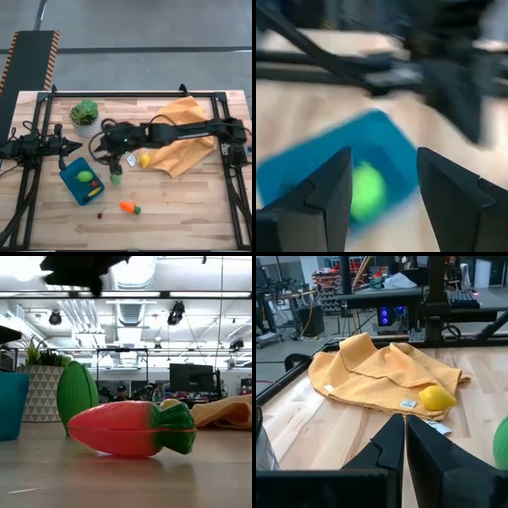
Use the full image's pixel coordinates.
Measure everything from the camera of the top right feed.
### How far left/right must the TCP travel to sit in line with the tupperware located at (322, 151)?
Left 0.073m

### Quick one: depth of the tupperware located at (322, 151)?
About 0.341m

